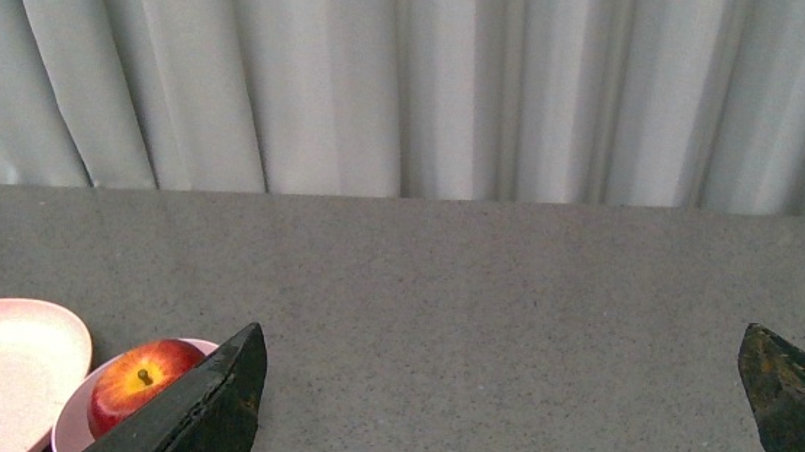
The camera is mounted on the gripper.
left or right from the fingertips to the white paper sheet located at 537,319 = no white paper sheet in view
bowl (x, y) = 73,433
pixel of the apple = 141,381
